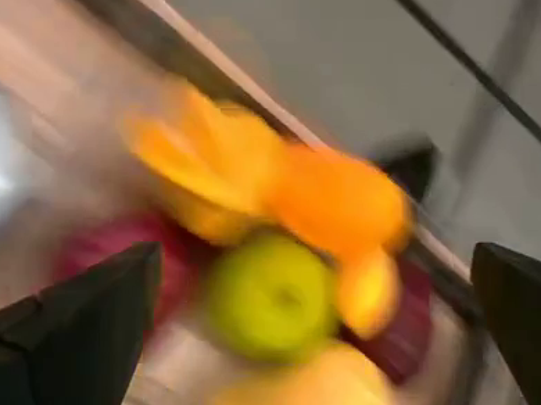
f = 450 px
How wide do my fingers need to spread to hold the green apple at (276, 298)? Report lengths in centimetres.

roughly 7.2 cm

